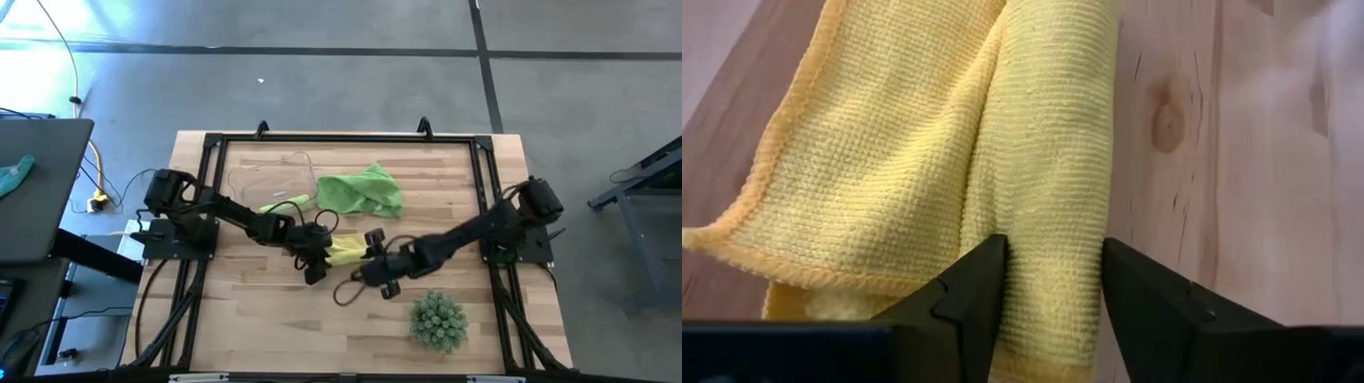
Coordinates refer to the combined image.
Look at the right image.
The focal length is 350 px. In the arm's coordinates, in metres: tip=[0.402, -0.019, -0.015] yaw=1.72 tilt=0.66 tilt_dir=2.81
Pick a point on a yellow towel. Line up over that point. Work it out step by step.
Yellow towel: pixel (1054, 213)
Going straight down, the gripper lands at: (1057, 254)
Offset right in the picture ~ -0.006 m
Offset up in the picture ~ 0.011 m
Picture right, in the arm's axes = (cos(yaw), sin(yaw)) = (cos(1.72), sin(1.72)) = (-0.149, 0.989)
Picture up, in the arm's axes = (-sin(yaw), cos(yaw)) = (-0.989, -0.149)
Move = offset right * picture right + offset up * picture up = -0.006 * (-0.149, 0.989) + 0.011 * (-0.989, -0.149) = (-0.010, -0.008) m
Goal = tip + move = (0.402, -0.019) + (-0.010, -0.008) = (0.392, -0.027) m
Distance to move = sqrt((-0.010)**2 + (-0.008)**2) = 0.013 m
Lined up before moving (within 0.02 m)? 0.013 < 0.02, so yes
